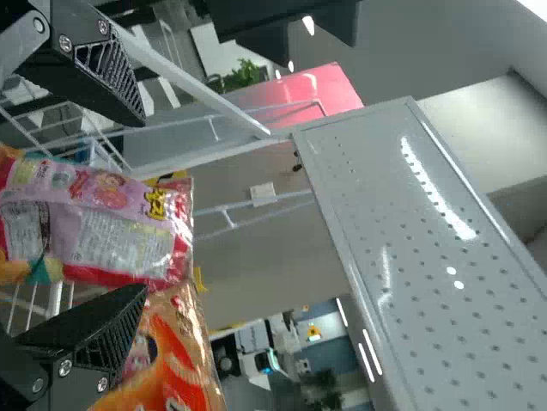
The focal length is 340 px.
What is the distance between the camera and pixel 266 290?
1692mm

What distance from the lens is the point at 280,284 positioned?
1.674 metres

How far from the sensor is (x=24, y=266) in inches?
12.94

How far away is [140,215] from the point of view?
15.21 inches

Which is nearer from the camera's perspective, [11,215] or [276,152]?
[11,215]

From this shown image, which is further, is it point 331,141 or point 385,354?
point 331,141

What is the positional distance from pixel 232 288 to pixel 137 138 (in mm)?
1187

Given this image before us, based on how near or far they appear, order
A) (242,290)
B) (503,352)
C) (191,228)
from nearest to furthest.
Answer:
(503,352) < (191,228) < (242,290)

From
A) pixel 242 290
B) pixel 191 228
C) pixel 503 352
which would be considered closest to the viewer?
pixel 503 352

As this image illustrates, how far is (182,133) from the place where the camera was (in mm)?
2081

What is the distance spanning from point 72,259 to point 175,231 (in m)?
0.111

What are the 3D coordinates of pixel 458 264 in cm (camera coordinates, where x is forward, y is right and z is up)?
(36.0, 20.0, -6.4)

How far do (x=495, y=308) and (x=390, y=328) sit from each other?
0.108 metres

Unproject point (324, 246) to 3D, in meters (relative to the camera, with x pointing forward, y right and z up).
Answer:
(1.489, 0.222, -0.180)

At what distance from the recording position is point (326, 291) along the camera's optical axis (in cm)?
193.1

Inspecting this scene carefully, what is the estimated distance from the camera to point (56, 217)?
0.346 m

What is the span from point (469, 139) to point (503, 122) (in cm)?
21.0

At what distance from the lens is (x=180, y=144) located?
2031mm

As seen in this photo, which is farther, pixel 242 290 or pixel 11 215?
pixel 242 290

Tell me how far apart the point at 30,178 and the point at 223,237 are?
125.1 centimetres

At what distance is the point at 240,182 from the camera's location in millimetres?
1748

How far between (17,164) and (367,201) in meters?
0.396

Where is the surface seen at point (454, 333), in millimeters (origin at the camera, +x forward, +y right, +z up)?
(325, 176, -125)
